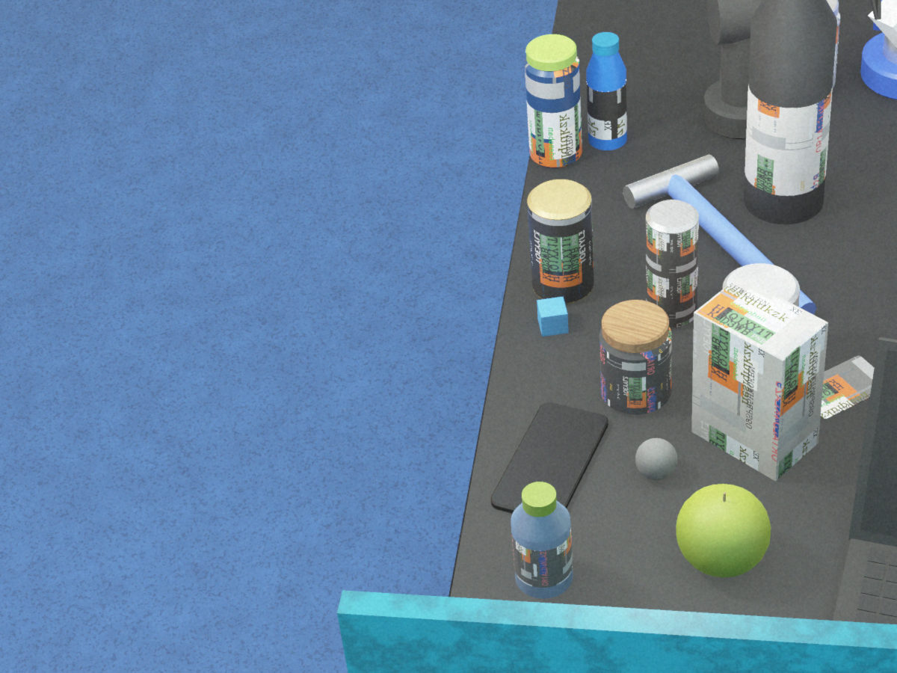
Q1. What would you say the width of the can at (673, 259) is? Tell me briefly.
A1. Close to 0.05 m.

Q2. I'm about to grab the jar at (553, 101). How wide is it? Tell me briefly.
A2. roughly 0.06 m

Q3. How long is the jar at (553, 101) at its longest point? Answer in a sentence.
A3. It's about 0.16 m long.

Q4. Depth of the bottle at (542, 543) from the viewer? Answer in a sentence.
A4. The depth is 1.58 m.

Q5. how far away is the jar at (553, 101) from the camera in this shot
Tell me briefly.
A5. Around 2.04 m.

